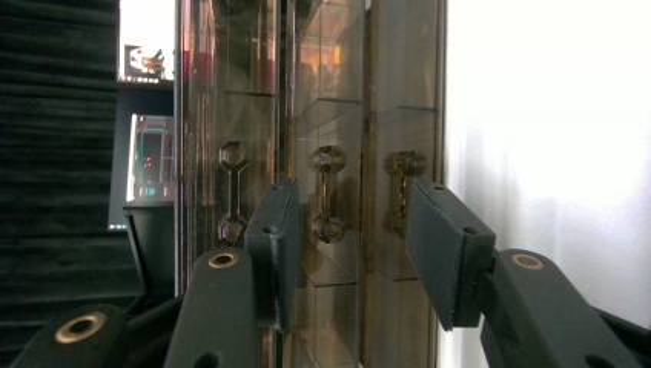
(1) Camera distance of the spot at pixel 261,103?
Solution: 12.1 cm
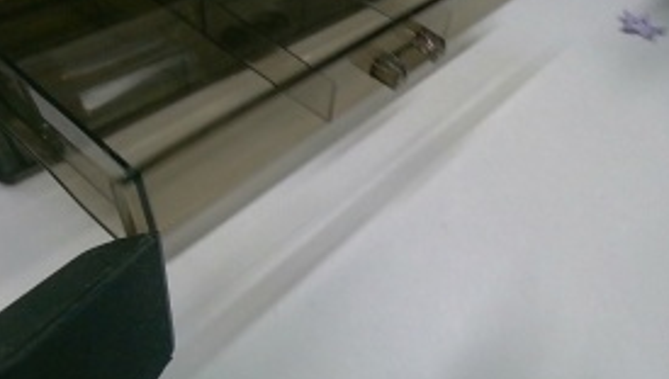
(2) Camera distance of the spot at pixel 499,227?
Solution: 20.2 cm
